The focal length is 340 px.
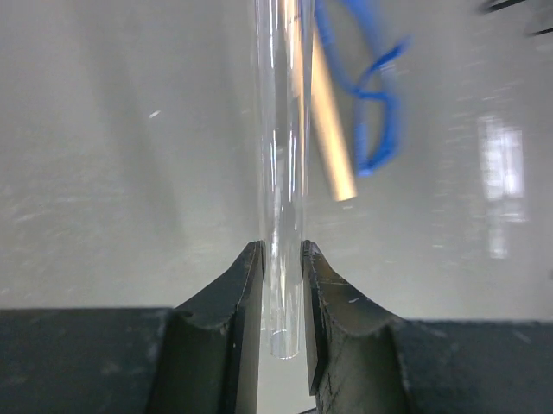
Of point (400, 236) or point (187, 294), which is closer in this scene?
point (187, 294)

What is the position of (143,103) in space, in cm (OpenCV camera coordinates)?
(-9.3, -7.0, 22.7)

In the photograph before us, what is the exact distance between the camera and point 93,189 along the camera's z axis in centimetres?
22.8

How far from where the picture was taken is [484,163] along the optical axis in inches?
13.00

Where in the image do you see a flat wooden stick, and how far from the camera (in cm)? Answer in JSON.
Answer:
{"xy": [329, 129], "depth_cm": 25.8}

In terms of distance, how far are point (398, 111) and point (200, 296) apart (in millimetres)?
258

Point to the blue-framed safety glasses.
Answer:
[376,104]

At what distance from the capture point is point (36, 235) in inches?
8.77

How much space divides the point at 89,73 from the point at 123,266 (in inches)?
5.23

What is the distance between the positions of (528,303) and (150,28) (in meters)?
0.473

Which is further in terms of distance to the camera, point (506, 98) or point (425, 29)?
point (506, 98)

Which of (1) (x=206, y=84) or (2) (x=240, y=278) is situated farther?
(1) (x=206, y=84)

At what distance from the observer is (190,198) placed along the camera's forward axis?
0.818 ft

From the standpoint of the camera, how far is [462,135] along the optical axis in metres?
0.315

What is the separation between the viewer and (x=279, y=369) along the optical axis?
0.303 metres

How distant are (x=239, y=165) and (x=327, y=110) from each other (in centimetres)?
7.7

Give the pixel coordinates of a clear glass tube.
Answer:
[282,155]

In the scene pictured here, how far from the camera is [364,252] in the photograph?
306 mm

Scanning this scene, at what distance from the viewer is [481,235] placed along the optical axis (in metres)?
0.347

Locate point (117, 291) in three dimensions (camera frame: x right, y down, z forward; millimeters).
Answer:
(-120, 62, 246)
